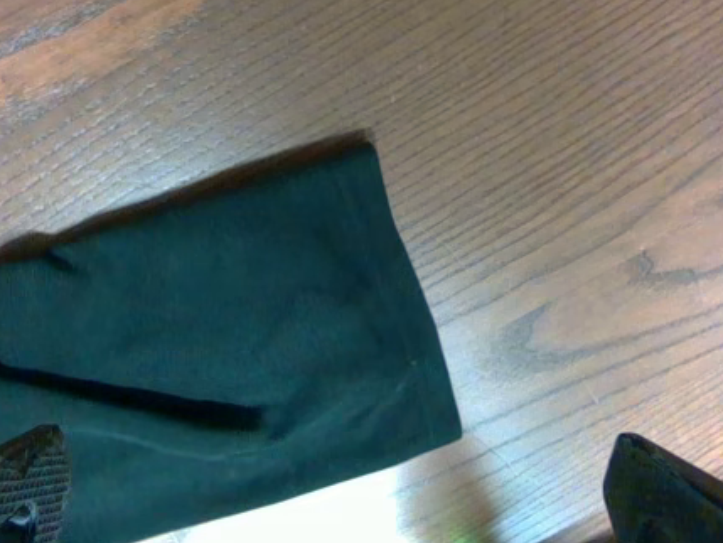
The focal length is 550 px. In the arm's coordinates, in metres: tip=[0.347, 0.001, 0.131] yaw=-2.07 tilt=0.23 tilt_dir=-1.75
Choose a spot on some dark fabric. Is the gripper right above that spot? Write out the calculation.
Dark fabric: at (213, 334)
Going straight down, the gripper lands at: (262, 240)
Gap right in the image ≈ -0.023 m
Gap up in the image ≈ -0.041 m
Image right, in the arm's axes = (cos(yaw), sin(yaw)) = (cos(-2.07), sin(-2.07)) = (-0.479, -0.878)
Image up, in the arm's axes = (-sin(yaw), cos(yaw)) = (0.878, -0.479)
Move = gap right × image right + gap up × image up = -0.023 × (-0.479, -0.878) + (-0.041) × (0.878, -0.479) = (-0.025, 0.040) m
Target = tip + move = (0.347, 0.001) + (-0.025, 0.040) = (0.322, 0.041) m
Length of the move = √((-0.025)² + 0.040²) = 0.047 m
Lined up (within 0.02 m)? 0.047 ≥ 0.02, so no
